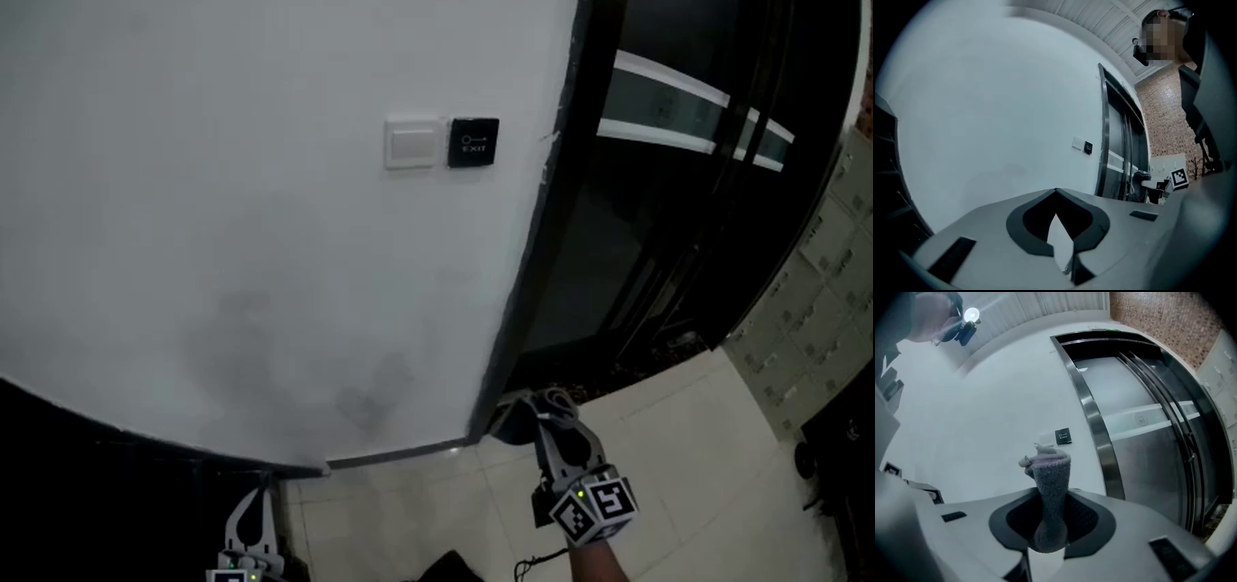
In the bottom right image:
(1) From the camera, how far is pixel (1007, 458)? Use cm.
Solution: 49 centimeters.
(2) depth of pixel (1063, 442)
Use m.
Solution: 0.46 meters.
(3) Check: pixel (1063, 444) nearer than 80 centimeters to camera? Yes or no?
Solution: Yes.
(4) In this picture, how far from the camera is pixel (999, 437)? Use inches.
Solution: 22 inches.
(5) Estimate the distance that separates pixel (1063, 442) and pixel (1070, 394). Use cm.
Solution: 30 centimeters.
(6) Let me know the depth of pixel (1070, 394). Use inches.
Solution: 21 inches.
